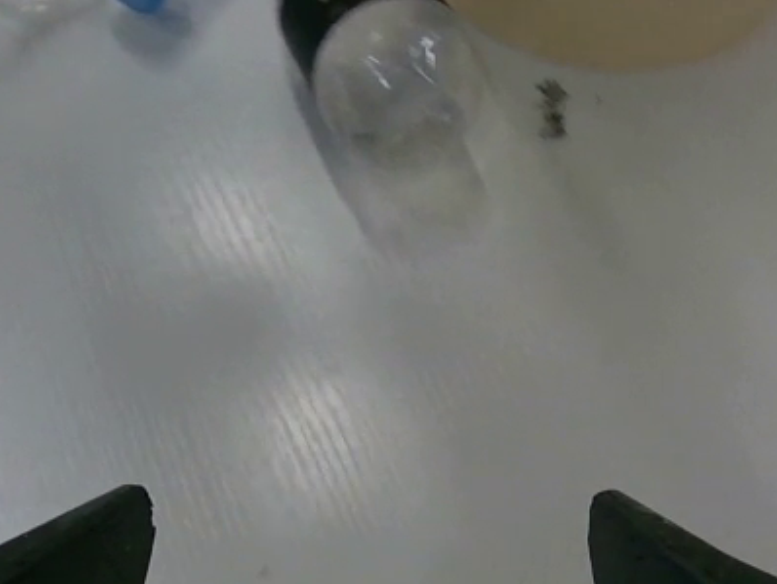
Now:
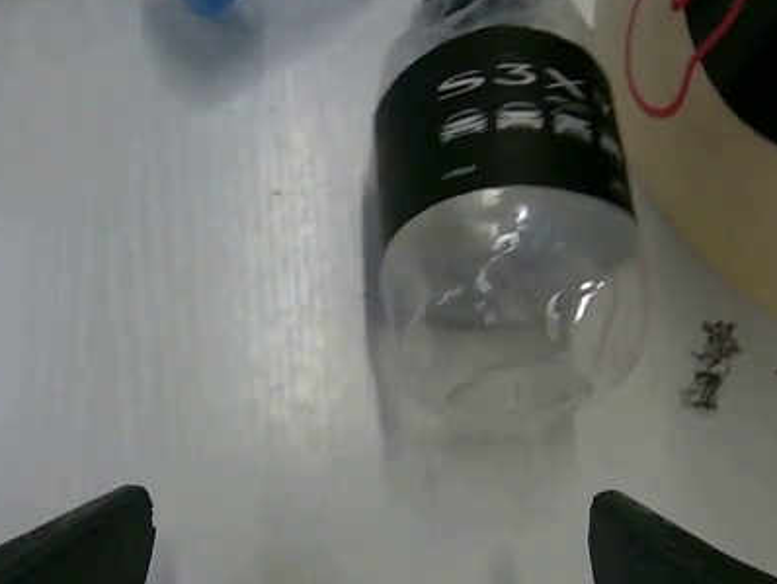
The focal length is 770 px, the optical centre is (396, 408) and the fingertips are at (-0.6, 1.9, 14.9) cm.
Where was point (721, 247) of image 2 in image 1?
[524, 31]
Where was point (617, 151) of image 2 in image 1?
out of view
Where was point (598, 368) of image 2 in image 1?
[460, 93]
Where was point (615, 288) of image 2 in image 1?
[449, 41]
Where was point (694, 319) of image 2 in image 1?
[529, 85]
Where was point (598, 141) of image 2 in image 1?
out of view
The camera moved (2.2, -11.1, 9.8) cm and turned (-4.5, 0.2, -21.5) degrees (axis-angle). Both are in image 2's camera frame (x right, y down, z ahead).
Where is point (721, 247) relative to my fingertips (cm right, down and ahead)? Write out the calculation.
Match in image 1: (524, 31)
Lens distortion: small
With the camera's turn undone = (524, 31) rotated by (4.5, -0.2, 21.5) degrees = (672, 32)
Parallax in y = 32 - 247 = -215 px
Pixels from centre = 32 - 408 = -376 px
Depth = (focal length · move down - pixels from centre · move ahead) / parallax = (770 · (-11.1) - (-376) · 9.8) / (-215) = (-8547 - (-3684.8)) / (-215) = -4862.2 / (-215) = 22.6 cm
Right of the camera = (x - centre x) · depth / focal length = (721 - 396) · 22.6 / 770 = 9.5 cm
Down from the camera = (y - centre y) · depth / focal length = (247 - 408) · 22.6 / 770 = -4.7 cm
Offset = (right, down, depth) - fingertips = (9.5, -4.7, 22.6) - (-0.6, 1.9, 14.9) = (10.1, -6.6, 7.7) cm
Between the fingers? no
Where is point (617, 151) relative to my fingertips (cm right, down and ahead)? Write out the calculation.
Match in image 1: out of view, so can't triangulate
Estimated depth ≈ 17.4 cm
Right of the camera = (x - centre x) · depth / focal length = (617 - 396) · 17.4 / 770 = 5.0 cm
Down from the camera = (y - centre y) · depth / focal length = (151 - 408) · 17.4 / 770 = -5.8 cm
Offset = (right, down, depth) - fingertips = (5.0, -5.8, 17.4) - (-0.6, 1.9, 14.9) = (5.6, -7.7, 2.5) cm
Between the fingers? no
